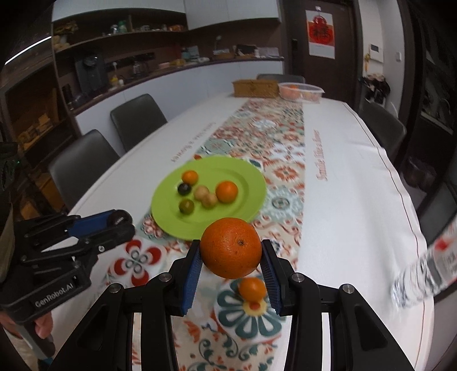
**Question:** Which 3D move takes the orange fruit at (230,247) to the smaller orange at (251,287), stated as camera left/right, up/down and forward/back distances? Measure in inches.
**Answer:** right by 0.9 in, down by 3.0 in, forward by 3.4 in

**Question:** Relative to the green fruit at (186,205), how far left/right, up/down and forward/back is the green plate at (216,169), using the camera's directions? Measure in inches.
**Answer:** right by 1.7 in, up by 2.9 in, forward by 3.5 in

**Question:** Quick one: the orange fruit at (230,247) narrower than 1 in?
**Answer:** no

